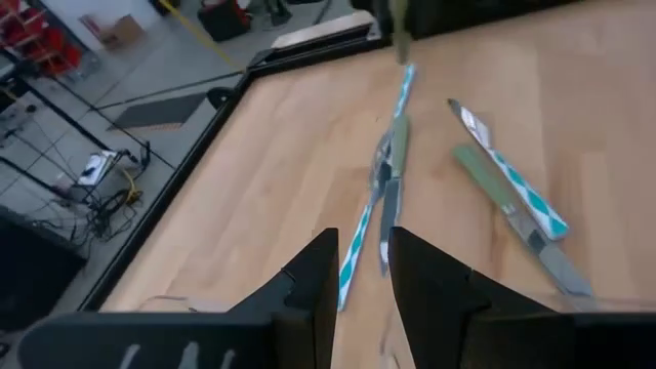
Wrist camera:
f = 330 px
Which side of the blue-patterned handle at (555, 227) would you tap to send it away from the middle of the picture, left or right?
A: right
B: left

B

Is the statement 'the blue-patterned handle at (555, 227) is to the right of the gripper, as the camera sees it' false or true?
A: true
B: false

A

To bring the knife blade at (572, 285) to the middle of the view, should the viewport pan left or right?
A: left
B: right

B

